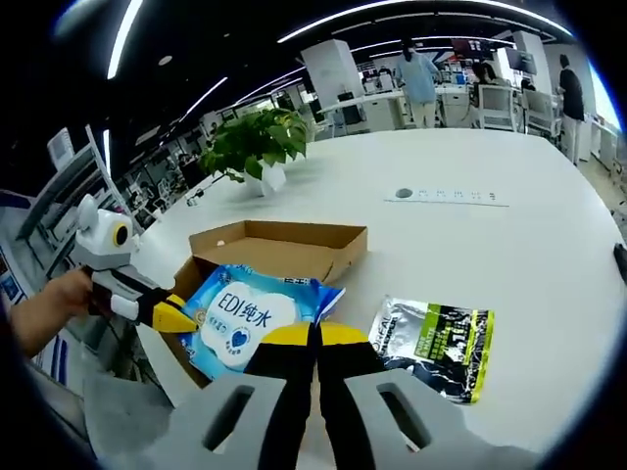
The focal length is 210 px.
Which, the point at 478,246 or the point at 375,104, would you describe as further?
the point at 375,104

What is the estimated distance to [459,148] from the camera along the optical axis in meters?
0.516

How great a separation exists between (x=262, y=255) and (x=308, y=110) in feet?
19.256

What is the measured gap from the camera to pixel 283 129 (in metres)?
0.547

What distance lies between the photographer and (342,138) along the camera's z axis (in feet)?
3.175

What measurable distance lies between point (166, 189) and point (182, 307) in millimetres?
6143

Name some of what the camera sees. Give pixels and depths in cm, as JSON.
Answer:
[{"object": "white round table", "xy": [469, 245], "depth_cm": 26.4}, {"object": "white label", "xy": [249, 314], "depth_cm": 15.1}, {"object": "open brown cardboard shoe box", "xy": [280, 247], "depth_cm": 38.1}, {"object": "silver-and-green foil pouch", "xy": [436, 346], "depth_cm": 18.1}]

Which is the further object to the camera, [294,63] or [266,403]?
[294,63]

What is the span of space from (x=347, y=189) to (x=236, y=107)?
697.6cm

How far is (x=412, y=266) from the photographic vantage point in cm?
28.3

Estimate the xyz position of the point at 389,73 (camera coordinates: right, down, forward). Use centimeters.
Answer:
(186.1, -393.6, 378.9)

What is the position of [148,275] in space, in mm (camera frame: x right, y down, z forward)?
(-633, 168, 585)

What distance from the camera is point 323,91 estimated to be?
4693mm

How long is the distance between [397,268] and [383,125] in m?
3.031

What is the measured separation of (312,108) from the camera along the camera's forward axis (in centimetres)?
509.2

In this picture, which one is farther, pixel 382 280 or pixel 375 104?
pixel 375 104

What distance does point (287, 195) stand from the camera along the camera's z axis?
633 mm

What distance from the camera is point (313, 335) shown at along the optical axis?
100 millimetres
